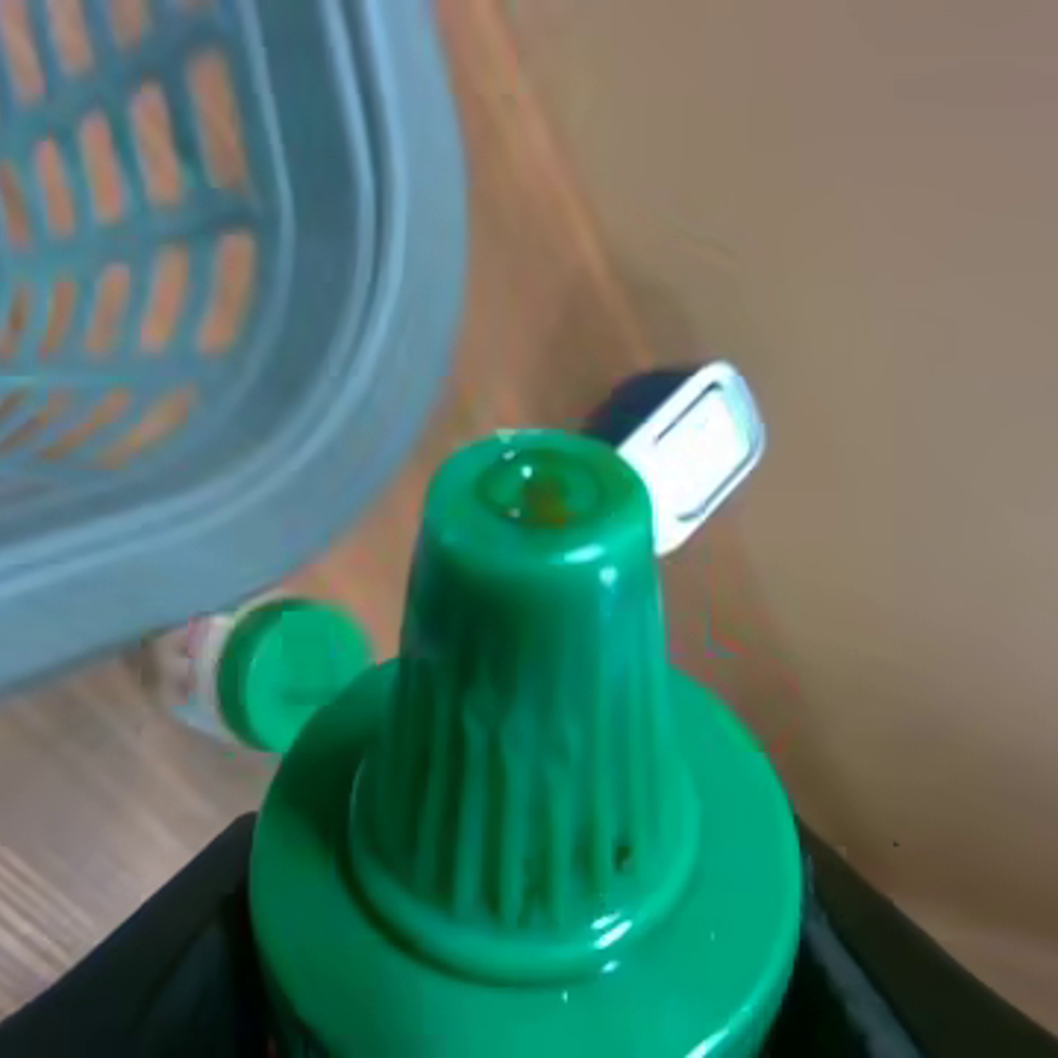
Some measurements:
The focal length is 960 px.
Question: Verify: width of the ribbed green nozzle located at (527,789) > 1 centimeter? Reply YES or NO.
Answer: YES

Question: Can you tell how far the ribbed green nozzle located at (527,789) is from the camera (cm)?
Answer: 7 centimeters

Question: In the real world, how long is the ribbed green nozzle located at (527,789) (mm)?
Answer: 39 millimeters

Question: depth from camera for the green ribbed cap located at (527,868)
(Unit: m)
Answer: 0.07 meters

